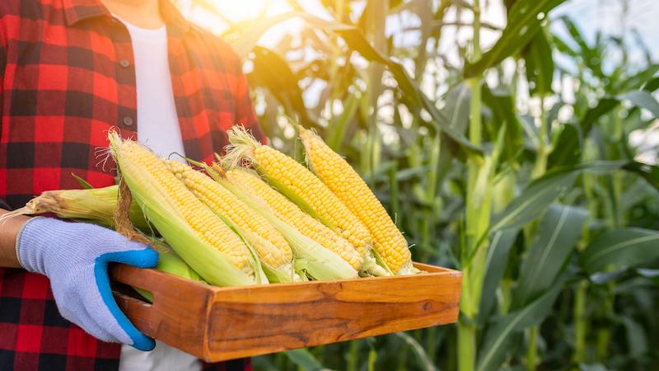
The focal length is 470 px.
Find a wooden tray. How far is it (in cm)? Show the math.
Position in the image: (282, 310)
Edges: (127, 315), (458, 305)
Size in pixels = √((458 - 127)² + (315 - 305)²) = 331 px
Physical size ≈ 32.5 cm
Depth = focal length × physical size / size in pixels = 470 × 32.5 / 331 = 46.1 cm
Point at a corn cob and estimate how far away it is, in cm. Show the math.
Position in the image: (183, 218)
Edges: (109, 134), (245, 283)
Size in pixels = √((245 - 109)² + (283 - 134)²) = 202 px
Physical size ≈ 22.5 cm
Depth = focal length × physical size / size in pixels = 470 × 22.5 / 202 = 52.4 cm
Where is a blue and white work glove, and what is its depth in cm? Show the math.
Position in the image: (84, 274)
Edges: (35, 218), (151, 348)
Size in pixels = √((151 - 35)² + (348 - 218)²) = 174 px
Physical size ≈ 19.0 cm
Depth = focal length × physical size / size in pixels = 470 × 19.0 / 174 = 51.3 cm
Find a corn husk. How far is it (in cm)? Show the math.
Position in the image: (176, 224)
Edges: (109, 135), (232, 285)
Size in pixels = √((232 - 109)² + (285 - 135)²) = 194 px
Physical size ≈ 21.2 cm
Depth = focal length × physical size / size in pixels = 470 × 21.2 / 194 = 51.4 cm
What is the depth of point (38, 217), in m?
0.570
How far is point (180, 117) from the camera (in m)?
0.809
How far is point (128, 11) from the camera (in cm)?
82.7
